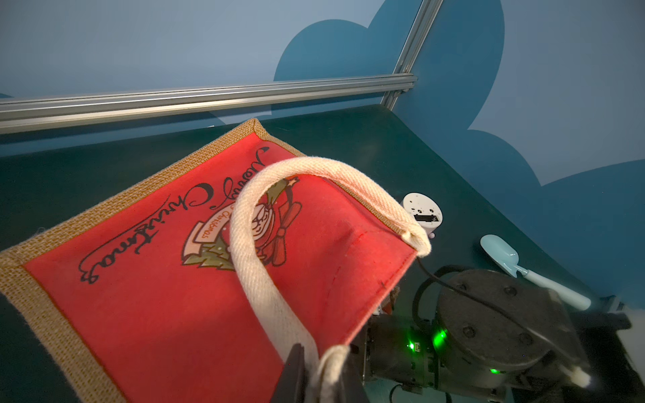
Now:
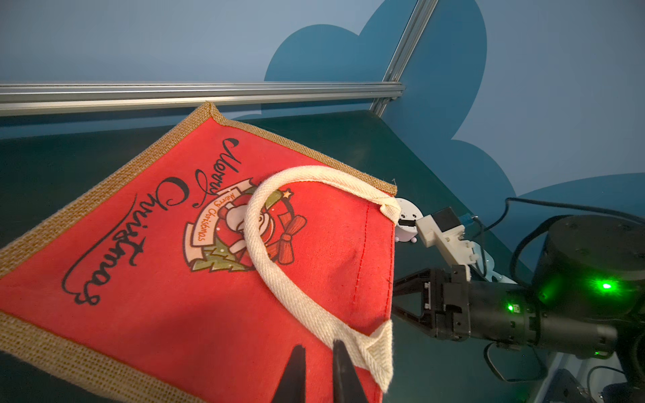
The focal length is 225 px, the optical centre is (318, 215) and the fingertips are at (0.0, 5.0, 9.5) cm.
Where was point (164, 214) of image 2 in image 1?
[183, 213]
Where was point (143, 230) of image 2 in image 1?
[159, 225]
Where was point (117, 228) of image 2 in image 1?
[142, 222]
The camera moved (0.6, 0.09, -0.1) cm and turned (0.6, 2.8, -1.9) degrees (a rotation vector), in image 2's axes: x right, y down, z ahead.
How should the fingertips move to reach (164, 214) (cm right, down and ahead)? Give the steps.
Same point in image 1: (183, 213)
Lens distortion: small
Corrected for the turn = (183, 213) rotated by (-0.6, -2.8, 1.9) degrees = (168, 211)
Parallax in x = 168 - 164 = 4 px, too small to triangulate
Depth by eye ≈ 20.1 cm
Right of the camera = (x - centre x) * depth / focal length = (164 - 318) * 20.1 / 225 = -13.8 cm
Down from the camera = (y - centre y) * depth / focal length = (214 - 215) * 20.1 / 225 = -0.1 cm
Offset = (right, down, depth) - fingertips = (-13.8, -0.1, 20.1) - (0.0, 5.0, 9.5) = (-13.8, -5.1, 10.6) cm
Between the fingers? no
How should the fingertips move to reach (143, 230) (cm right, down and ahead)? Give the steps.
Same point in image 1: (159, 225)
Lens distortion: small
Corrected for the turn = (159, 225) rotated by (-0.6, -2.8, 1.9) degrees = (142, 222)
Parallax in y = 222 - 230 = -8 px, too small to triangulate
Depth by eye ≈ 18.8 cm
Right of the camera ≈ -14.6 cm
Down from the camera ≈ 1.1 cm
Offset = (right, down, depth) - fingertips = (-14.6, 1.1, 18.8) - (0.0, 5.0, 9.5) = (-14.6, -3.9, 9.3) cm
Between the fingers? no
